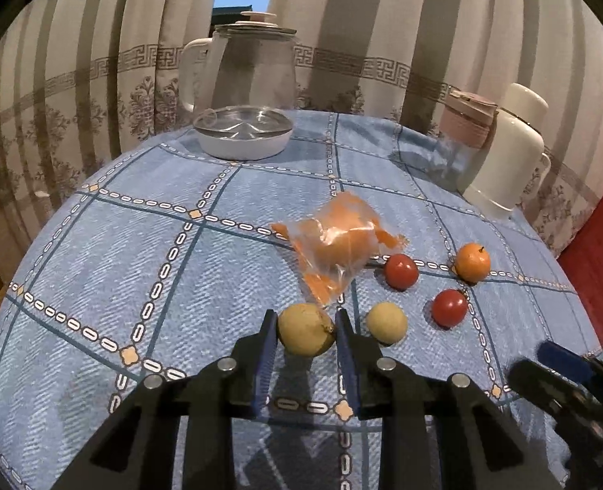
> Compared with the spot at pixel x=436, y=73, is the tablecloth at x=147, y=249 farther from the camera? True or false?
false
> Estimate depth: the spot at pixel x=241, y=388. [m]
0.068m
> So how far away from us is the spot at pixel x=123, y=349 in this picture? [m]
0.111m
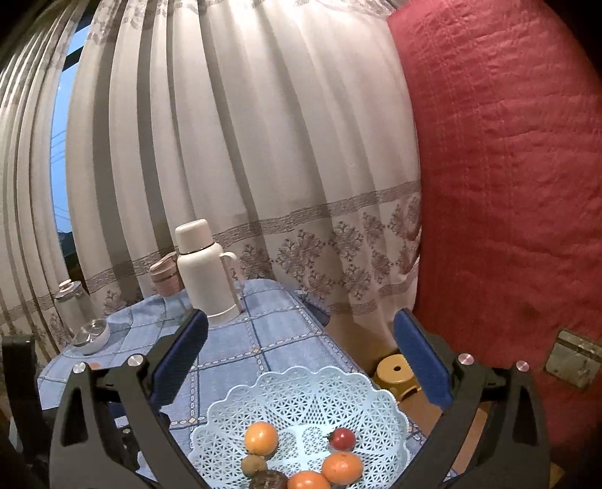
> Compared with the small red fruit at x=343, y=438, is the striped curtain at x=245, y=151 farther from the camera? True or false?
true
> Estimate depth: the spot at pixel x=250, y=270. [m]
0.790m
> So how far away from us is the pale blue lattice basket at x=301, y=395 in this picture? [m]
0.249m
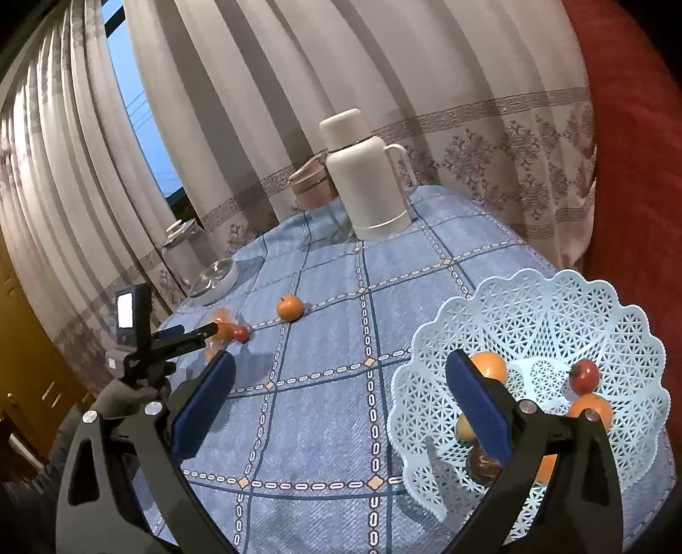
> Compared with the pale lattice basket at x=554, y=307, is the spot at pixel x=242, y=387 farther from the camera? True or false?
true
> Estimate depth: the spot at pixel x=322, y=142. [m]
0.592m
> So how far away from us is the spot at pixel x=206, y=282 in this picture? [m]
0.629m
